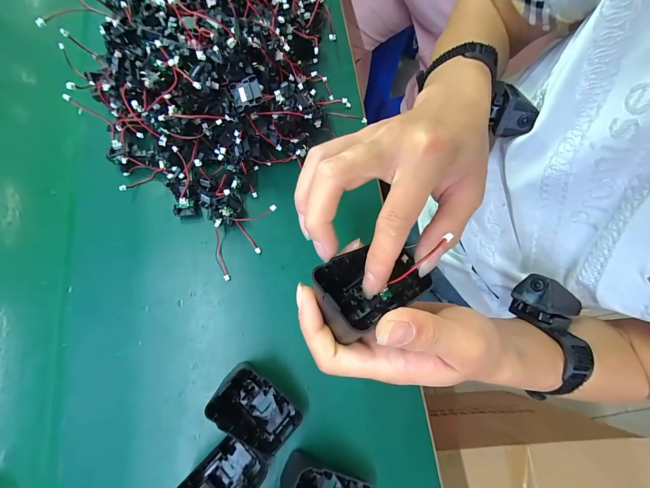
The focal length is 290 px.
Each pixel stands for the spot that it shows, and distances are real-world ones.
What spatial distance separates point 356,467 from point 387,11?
0.74 metres

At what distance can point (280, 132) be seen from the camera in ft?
0.89

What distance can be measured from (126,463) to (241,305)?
147 millimetres

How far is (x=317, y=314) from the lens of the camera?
160 mm

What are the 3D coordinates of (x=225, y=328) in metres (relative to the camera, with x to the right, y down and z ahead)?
(-0.089, 0.075, 0.254)

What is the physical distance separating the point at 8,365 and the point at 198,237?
18.9cm

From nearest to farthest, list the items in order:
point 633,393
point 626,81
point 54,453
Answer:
1. point 626,81
2. point 54,453
3. point 633,393

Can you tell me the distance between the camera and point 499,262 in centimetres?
33.0

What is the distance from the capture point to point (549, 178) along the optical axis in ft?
0.79

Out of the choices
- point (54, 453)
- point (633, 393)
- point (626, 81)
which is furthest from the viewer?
point (633, 393)

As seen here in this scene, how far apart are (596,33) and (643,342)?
0.27 meters

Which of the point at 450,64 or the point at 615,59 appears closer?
the point at 615,59

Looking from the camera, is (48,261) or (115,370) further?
(48,261)

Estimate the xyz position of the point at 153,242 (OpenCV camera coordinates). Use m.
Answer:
(-0.166, -0.002, 0.275)

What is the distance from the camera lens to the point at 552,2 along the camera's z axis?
0.766 ft

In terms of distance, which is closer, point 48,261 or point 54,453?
point 54,453

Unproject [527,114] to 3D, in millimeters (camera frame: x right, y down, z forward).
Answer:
(170, -109, 241)

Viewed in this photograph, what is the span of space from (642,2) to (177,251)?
0.37 meters

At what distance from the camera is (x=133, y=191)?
0.28 m

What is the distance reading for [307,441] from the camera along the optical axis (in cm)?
23.8

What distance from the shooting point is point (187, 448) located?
22.8 cm

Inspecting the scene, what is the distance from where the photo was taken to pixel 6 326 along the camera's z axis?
252 mm

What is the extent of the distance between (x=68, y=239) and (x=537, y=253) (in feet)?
1.57
